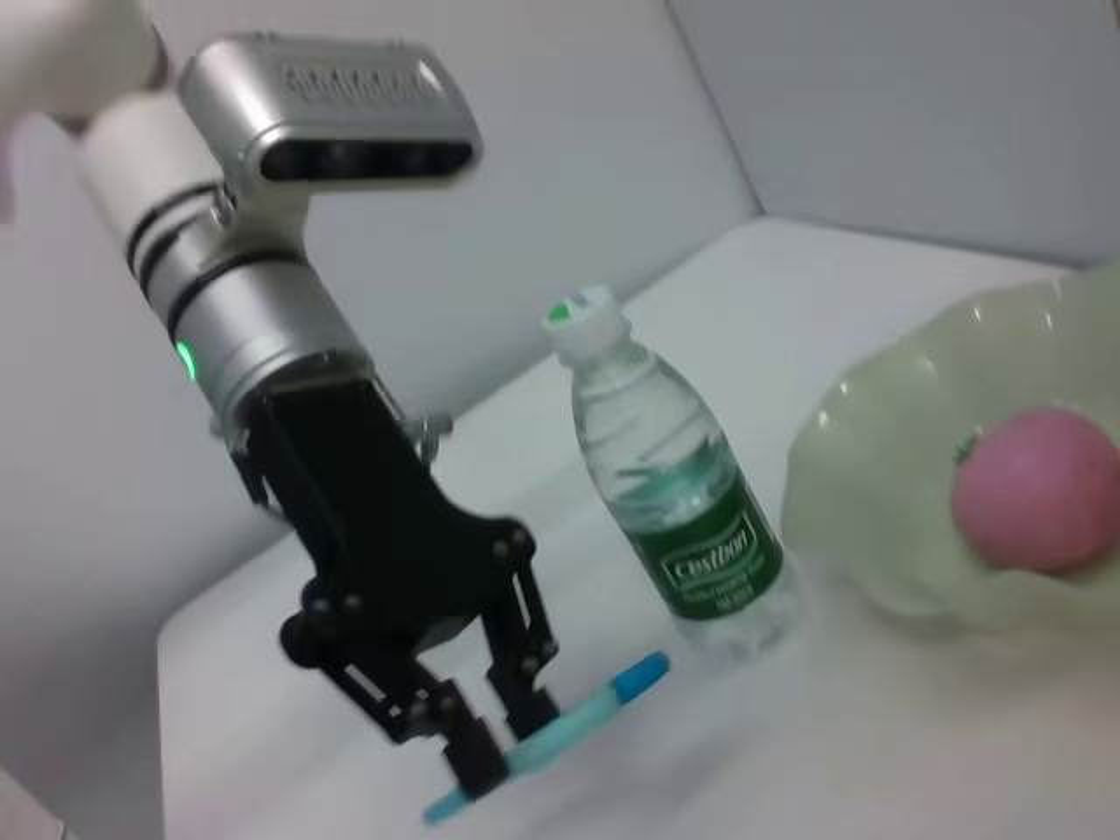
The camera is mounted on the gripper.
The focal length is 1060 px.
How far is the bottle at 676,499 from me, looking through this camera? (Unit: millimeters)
About 435 millimeters from the camera.
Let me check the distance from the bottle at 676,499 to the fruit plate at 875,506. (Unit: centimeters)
Approximately 11.0 centimeters.
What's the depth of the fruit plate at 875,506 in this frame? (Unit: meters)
Roughly 0.488 meters from the viewpoint.
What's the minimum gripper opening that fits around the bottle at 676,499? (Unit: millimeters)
Roughly 59 millimeters.
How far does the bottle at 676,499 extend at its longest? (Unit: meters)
close to 0.181 meters
